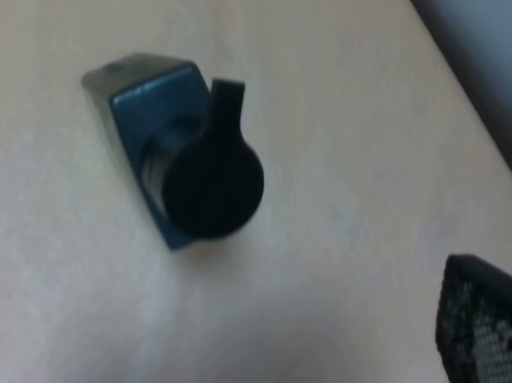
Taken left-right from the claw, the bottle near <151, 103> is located 2.0 centimetres left.
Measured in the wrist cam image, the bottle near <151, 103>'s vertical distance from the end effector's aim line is 1.6 centimetres up.
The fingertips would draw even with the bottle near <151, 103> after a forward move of 8.6 centimetres.
